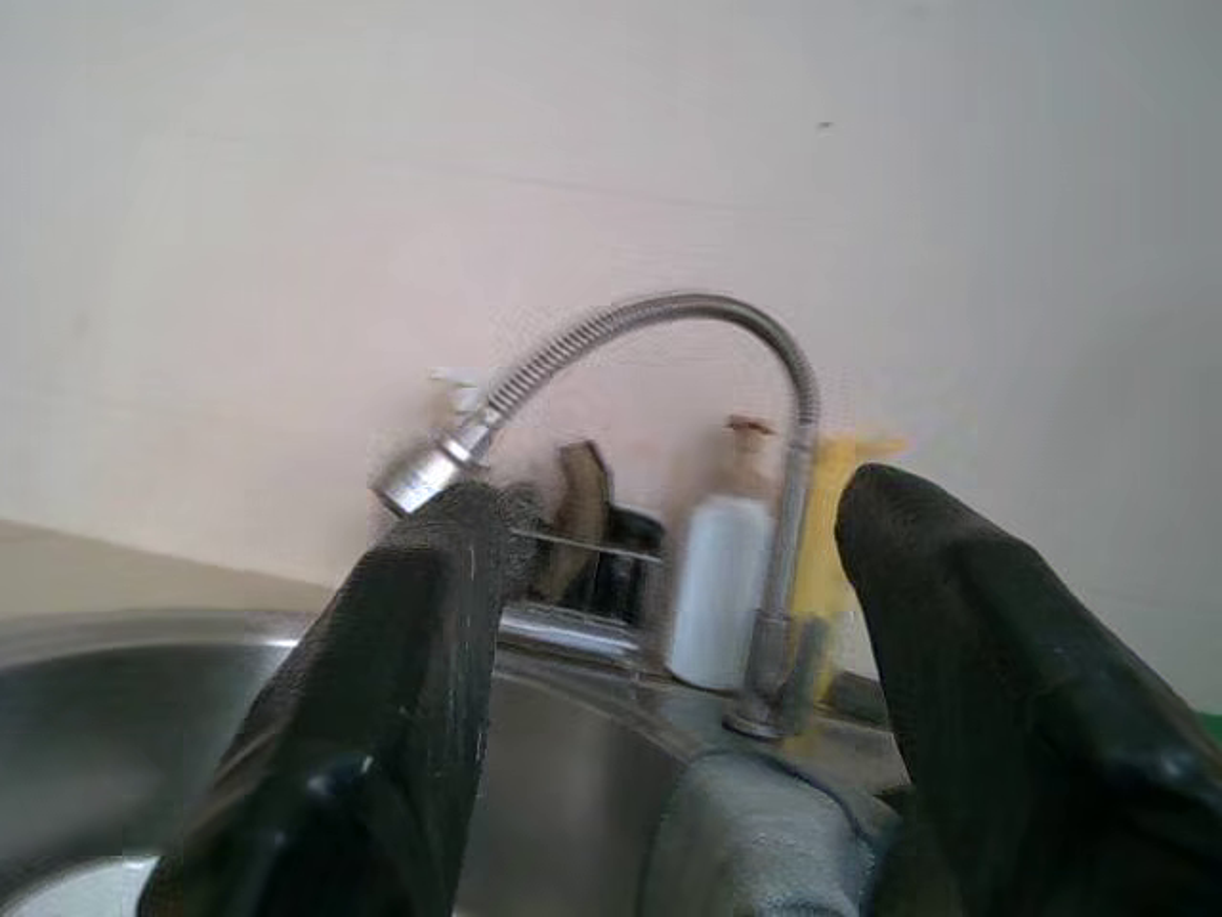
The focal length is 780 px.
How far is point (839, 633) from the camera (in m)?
0.558
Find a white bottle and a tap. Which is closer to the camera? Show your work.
White bottle: at (718, 593), depth ~ 53.3 cm
Tap: at (451, 453), depth ~ 36.2 cm
Depths: 36.2 < 53.3
Answer: tap
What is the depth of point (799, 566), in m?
0.482
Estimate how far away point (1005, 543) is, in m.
0.073
